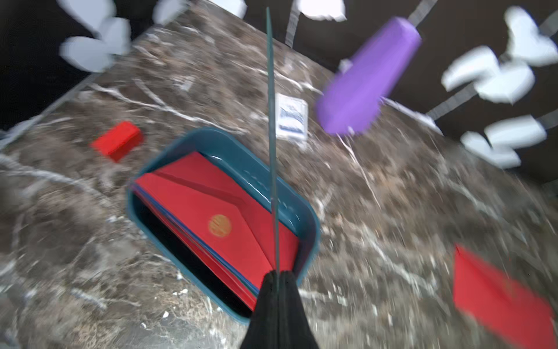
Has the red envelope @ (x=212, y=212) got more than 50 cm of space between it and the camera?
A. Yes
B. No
B.
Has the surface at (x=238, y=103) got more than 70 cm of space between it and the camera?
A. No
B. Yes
A.
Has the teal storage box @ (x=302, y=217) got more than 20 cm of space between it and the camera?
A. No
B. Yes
B.
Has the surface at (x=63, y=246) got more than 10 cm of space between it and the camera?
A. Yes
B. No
A.
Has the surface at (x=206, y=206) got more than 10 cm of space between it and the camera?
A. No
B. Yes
B.
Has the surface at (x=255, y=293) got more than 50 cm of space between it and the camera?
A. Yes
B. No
B.
